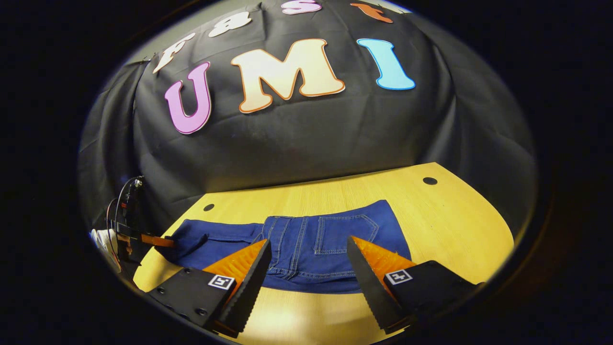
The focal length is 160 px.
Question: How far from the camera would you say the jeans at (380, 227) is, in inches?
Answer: 10.3 inches

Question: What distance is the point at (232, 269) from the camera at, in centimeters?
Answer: 8.2 centimeters

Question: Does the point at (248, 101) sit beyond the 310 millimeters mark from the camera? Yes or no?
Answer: yes

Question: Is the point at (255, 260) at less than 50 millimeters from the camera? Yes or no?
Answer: no

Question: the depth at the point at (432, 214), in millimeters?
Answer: 280 millimeters

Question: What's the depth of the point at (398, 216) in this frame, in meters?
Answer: 0.323 meters

